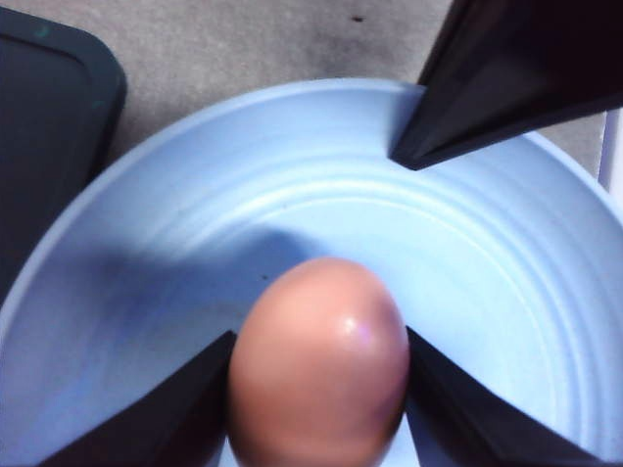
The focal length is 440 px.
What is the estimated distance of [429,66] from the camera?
12.6 centimetres

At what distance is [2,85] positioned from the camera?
202 mm

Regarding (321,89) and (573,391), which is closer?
(321,89)

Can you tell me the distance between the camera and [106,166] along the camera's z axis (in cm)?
20.3

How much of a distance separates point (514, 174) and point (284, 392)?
0.11 meters

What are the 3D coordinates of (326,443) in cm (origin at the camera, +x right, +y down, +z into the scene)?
(0.3, 4.4, 9.4)

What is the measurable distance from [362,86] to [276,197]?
0.184 ft

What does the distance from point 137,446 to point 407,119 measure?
0.12m

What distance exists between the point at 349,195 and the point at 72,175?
0.12m

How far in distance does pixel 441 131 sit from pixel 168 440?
100 millimetres

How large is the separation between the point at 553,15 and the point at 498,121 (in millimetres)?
34

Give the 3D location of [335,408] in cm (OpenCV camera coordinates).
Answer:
(0.5, 3.7, 9.4)

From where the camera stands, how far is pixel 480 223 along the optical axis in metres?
0.17

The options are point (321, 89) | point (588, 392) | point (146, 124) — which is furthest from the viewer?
point (146, 124)

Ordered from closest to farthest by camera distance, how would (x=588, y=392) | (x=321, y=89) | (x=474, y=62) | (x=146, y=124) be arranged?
1. (x=474, y=62)
2. (x=321, y=89)
3. (x=588, y=392)
4. (x=146, y=124)

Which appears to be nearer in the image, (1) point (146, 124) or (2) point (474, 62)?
(2) point (474, 62)

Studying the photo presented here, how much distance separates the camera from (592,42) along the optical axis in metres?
0.07

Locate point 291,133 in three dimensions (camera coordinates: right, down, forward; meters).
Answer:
(-0.007, -0.034, 0.151)

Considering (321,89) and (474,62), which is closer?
(474,62)

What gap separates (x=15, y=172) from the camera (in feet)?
0.65

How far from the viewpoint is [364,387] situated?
0.10 meters

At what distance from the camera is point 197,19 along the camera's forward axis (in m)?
0.21

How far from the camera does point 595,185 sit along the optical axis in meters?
0.14
